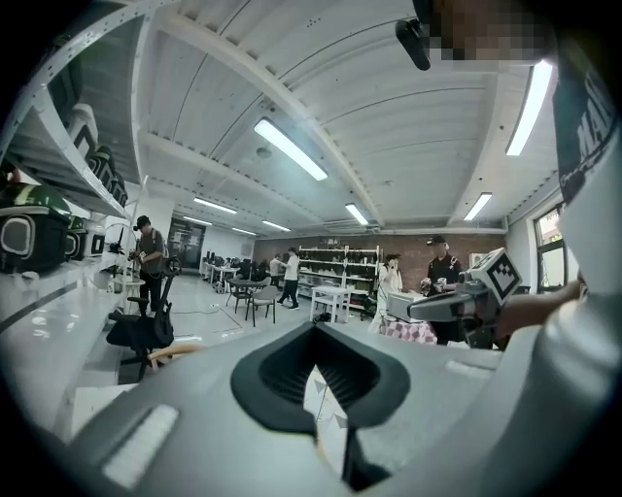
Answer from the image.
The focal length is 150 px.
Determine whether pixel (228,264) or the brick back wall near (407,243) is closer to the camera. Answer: brick back wall near (407,243)
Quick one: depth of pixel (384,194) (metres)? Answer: 2.886
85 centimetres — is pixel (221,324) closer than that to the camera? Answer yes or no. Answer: No
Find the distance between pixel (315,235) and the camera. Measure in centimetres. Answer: 526.2
